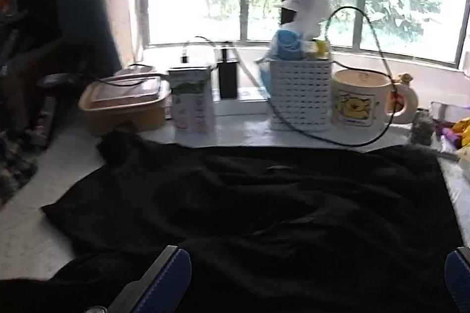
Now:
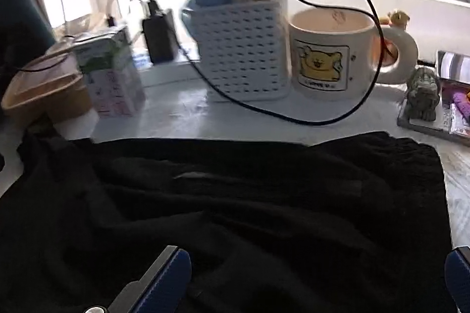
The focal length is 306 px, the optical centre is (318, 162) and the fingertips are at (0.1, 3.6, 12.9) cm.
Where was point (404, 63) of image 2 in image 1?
[409, 109]
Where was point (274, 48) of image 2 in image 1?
[326, 94]
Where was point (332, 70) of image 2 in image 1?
[363, 111]
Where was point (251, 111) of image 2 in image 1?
[306, 137]
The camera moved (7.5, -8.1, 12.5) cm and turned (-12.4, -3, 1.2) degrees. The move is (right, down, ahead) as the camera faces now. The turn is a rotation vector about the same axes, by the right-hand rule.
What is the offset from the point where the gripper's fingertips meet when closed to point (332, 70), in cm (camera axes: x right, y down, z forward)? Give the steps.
Match in image 1: (363, 111)
Lens distortion: small
With the camera's turn undone = (363, 111) rotated by (12.4, 3, -1.2) degrees = (381, 37)
Shift in x = 381 − 332 = 49 px
Pixels from centre = 381 − 318 = 63 px
Depth = (focal length × move right − pixels from centre × move ahead) / shift = (306 × 7.5 − 63 × 12.5) / 49 = (2295 − 787.5) / 49 = 1507.5 / 49 = 30.8 cm
Right of the camera ≈ 1.4 cm
Down from the camera ≈ -9.5 cm
From the fingertips = (right, down, depth) − fingertips = (1.4, -9.5, 30.8) − (0.1, 3.6, 12.9) = (1.3, -13.1, 17.9) cm
If I closed now, would that point be between the fingertips? no
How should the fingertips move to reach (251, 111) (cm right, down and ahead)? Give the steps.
Match in image 1: (306, 137)
Lens distortion: small
With the camera's turn undone = (306, 137) rotated by (12.4, 3, -1.2) degrees = (321, 68)
Shift in x = 321 − 251 = 70 px
Pixels from centre = 321 − 318 = 3 px
Depth = (focal length × move right − pixels from centre × move ahead) / shift = (306 × 7.5 − 3 × 12.5) / 70 = (2295 − 37.5) / 70 = 2257.5 / 70 = 32.2 cm
Right of the camera ≈ -7.3 cm
Down from the camera ≈ -5.5 cm
From the fingertips = (right, down, depth) − fingertips = (-7.3, -5.5, 32.2) − (0.1, 3.6, 12.9) = (-7.4, -9.1, 19.3) cm
If I closed now, would that point be between the fingertips? no
